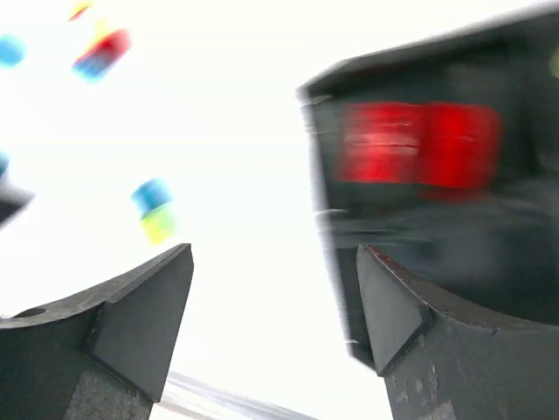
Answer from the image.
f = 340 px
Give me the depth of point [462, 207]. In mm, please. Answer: Roughly 227mm
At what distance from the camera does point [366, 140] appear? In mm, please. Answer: Roughly 282mm
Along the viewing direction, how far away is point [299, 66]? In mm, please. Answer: Roughly 309mm
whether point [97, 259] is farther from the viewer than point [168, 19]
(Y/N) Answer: Y
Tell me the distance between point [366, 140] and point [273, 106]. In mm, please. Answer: Roughly 95mm
